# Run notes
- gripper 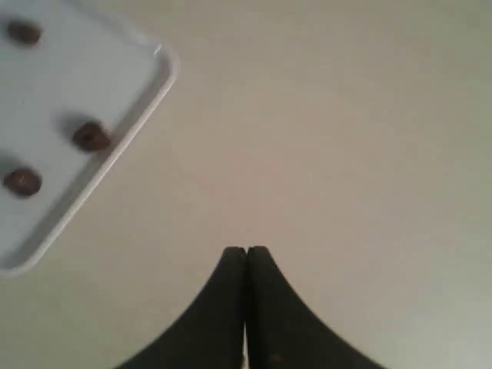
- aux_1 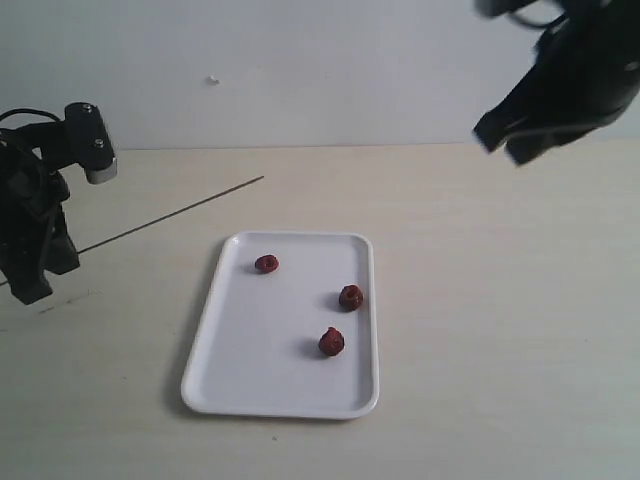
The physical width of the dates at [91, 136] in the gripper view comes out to 2.7 cm.
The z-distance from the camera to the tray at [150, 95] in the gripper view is 35.3 cm.
